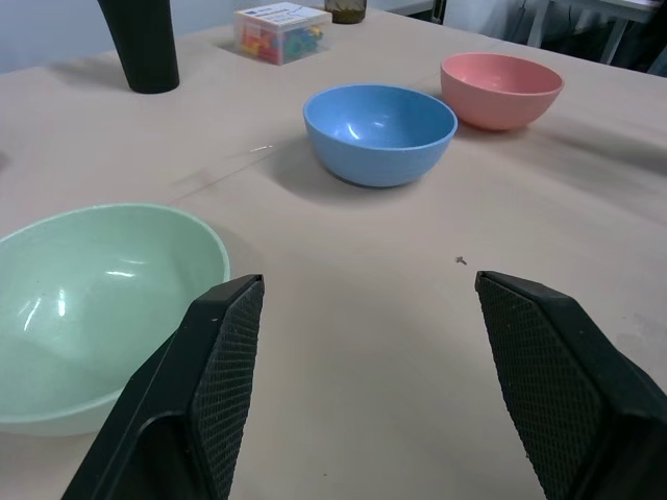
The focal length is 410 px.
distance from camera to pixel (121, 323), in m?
0.254 m

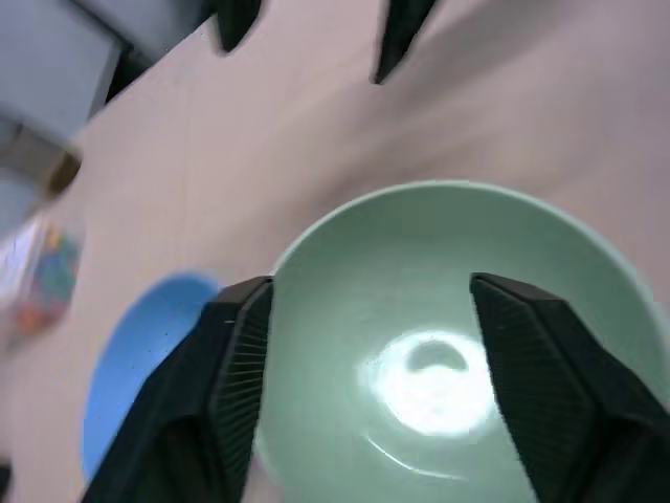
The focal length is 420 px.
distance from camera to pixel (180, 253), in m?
0.405 m

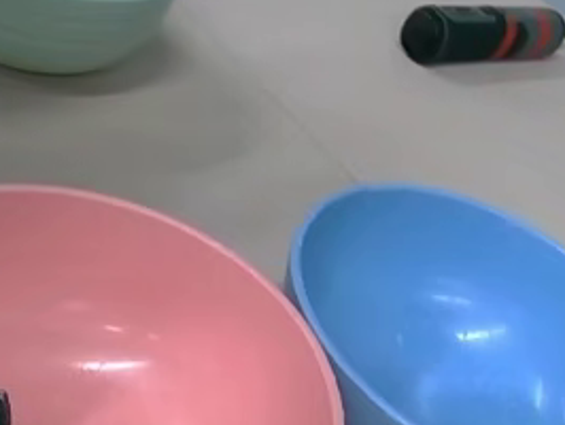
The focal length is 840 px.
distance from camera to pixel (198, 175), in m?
0.381 m

